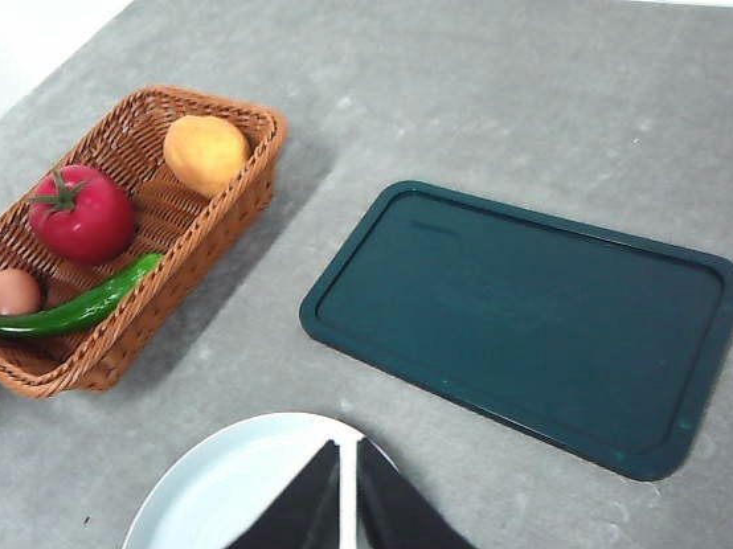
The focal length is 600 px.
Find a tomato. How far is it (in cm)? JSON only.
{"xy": [81, 214], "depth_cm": 48.8}
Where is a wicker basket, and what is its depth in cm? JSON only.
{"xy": [224, 212], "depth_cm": 45.4}
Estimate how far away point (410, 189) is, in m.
0.489
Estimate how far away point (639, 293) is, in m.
0.389
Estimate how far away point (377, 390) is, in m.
0.402
